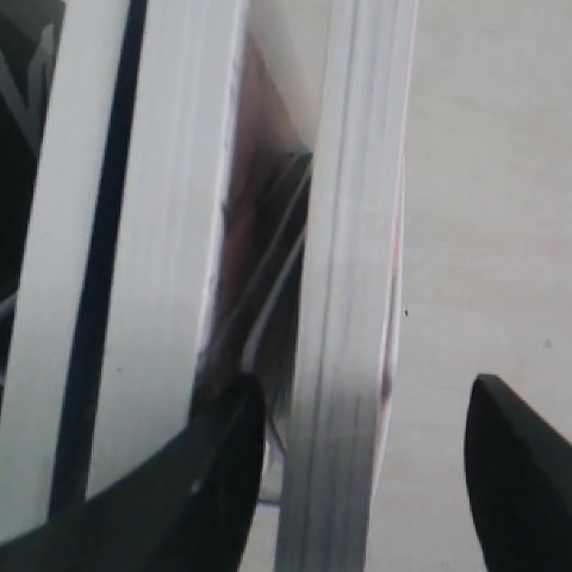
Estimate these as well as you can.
The side offset from the fingertips to the outermost book at pixel <350, 238> works out to 0.3cm left.
To line the gripper up with the outermost book at pixel <350, 238> in its own frame, it must move 3.8cm up.
